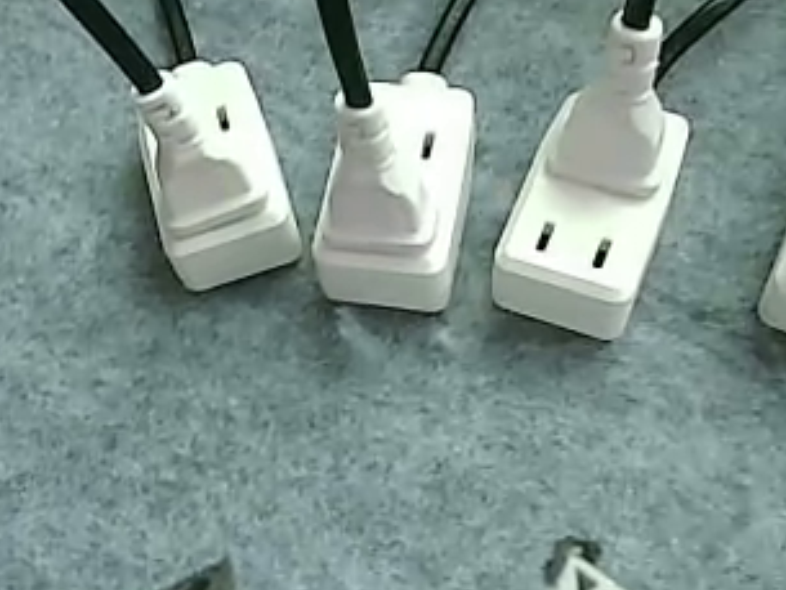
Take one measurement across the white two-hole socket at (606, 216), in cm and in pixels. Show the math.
Actual size ≈ 2.9 cm
Opposite edges: (522, 189), (659, 234)
Size in the image = √((659 - 522)² + (234 - 189)²) = 144 px
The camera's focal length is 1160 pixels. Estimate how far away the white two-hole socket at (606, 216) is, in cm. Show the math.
Depth = focal length × actual size / size in the image = 1160 × 2.9 / 144 = 23.4 cm
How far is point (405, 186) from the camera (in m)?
0.229
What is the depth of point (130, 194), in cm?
28.8
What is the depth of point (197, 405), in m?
0.264
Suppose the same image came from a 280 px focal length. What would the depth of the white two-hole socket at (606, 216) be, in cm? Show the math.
Depth = focal length × actual size / size in the image = 280 × 2.9 / 144 = 5.6 cm
